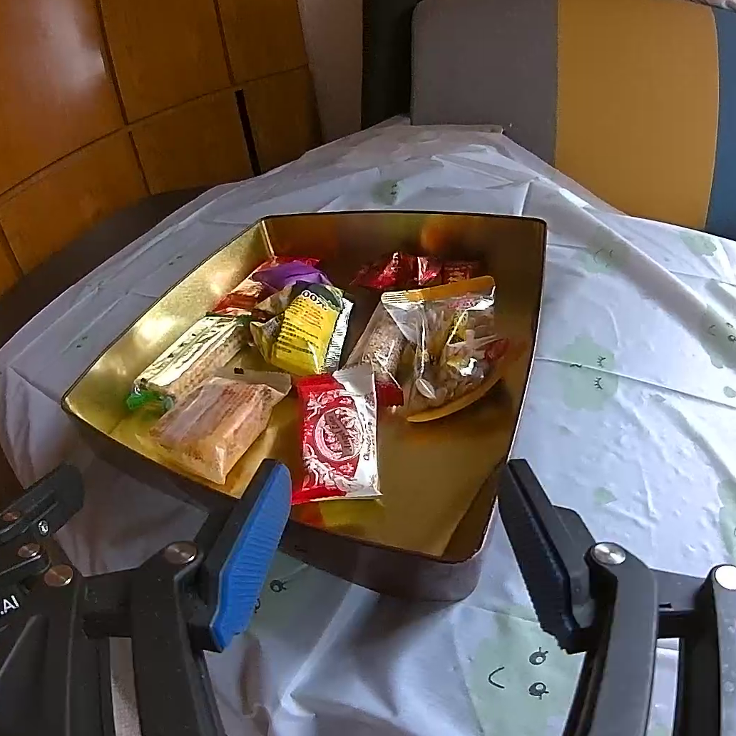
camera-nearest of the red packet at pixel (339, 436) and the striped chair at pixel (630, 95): the red packet
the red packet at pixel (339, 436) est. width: 40mm
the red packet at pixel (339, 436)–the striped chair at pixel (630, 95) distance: 952mm
